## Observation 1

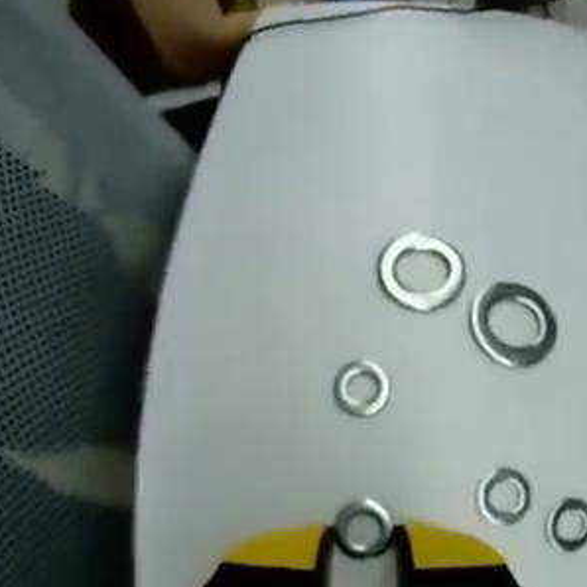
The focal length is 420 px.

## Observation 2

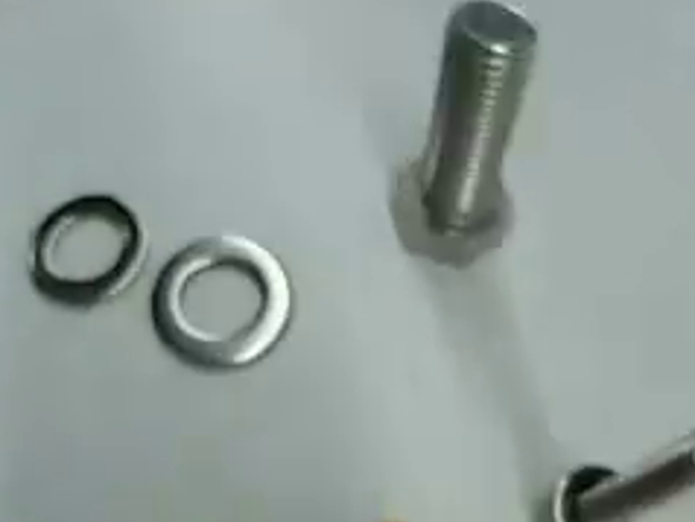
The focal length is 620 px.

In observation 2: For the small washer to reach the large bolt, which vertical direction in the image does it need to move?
up

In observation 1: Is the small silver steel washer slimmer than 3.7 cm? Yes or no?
yes

